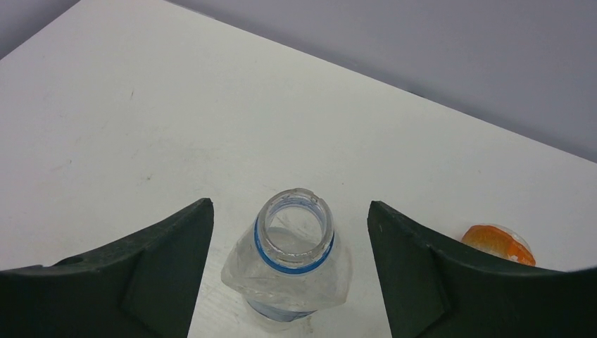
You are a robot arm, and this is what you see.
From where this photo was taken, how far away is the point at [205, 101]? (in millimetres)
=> approximately 417 millimetres
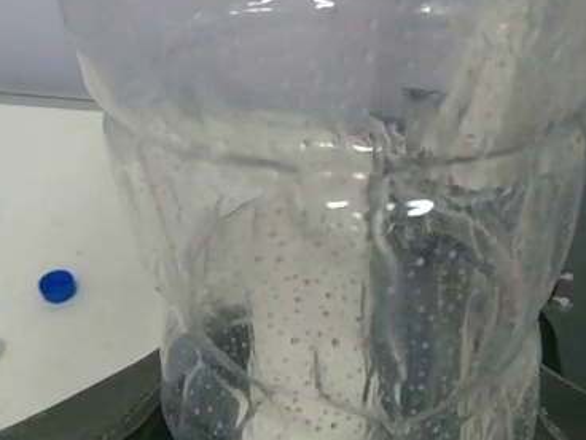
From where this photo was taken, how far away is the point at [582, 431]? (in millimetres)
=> approximately 79 millimetres
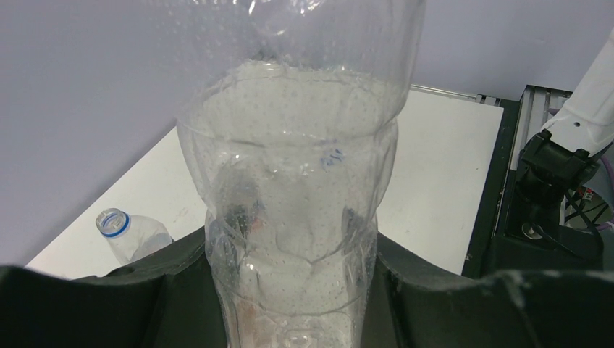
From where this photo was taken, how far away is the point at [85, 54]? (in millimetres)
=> approximately 567 millimetres
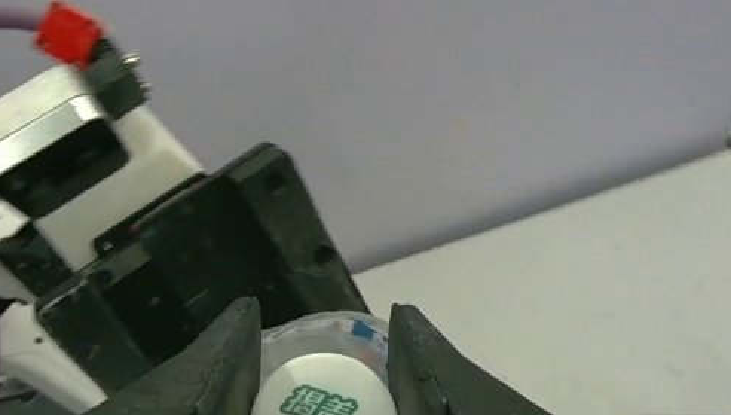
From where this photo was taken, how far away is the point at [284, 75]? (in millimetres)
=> approximately 689 millimetres
